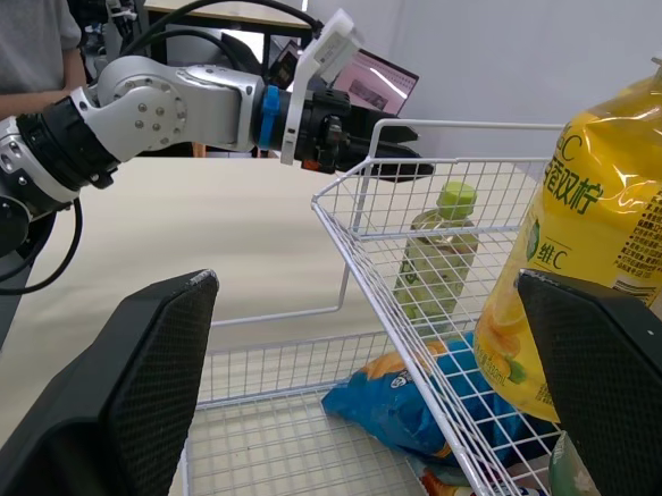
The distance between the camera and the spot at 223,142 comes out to 13.1 in.
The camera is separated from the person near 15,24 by 40.3 in.
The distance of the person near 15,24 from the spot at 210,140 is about 41.0 in.
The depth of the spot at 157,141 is 12.3 in.
